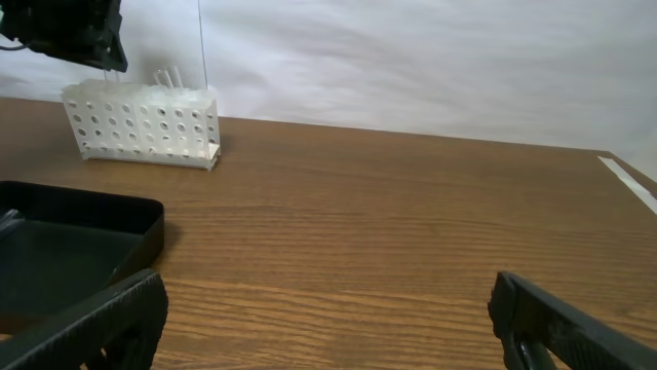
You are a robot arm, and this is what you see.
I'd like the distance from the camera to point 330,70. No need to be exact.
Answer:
574 mm
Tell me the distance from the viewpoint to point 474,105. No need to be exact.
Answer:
600 mm
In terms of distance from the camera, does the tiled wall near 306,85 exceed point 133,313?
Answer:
I can't spot any tiled wall.
